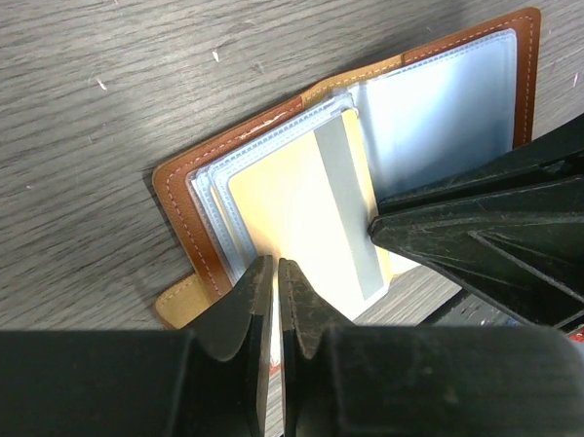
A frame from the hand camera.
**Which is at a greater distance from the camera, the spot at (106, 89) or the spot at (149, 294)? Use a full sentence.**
Comparing how far the spot at (106, 89) and the spot at (149, 294) are from the camera, the farther is the spot at (149, 294).

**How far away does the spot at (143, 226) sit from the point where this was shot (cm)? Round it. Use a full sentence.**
As far as I can tell, the spot at (143, 226) is 13 centimeters from the camera.

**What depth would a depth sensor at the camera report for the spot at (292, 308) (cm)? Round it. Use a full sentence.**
The distance from the camera to the spot at (292, 308) is 10 centimeters.

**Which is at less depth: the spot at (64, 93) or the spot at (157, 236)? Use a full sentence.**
Of the spot at (64, 93) and the spot at (157, 236), nearest the camera position is the spot at (64, 93).

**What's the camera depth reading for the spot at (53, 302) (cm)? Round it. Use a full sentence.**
The depth of the spot at (53, 302) is 12 centimeters.

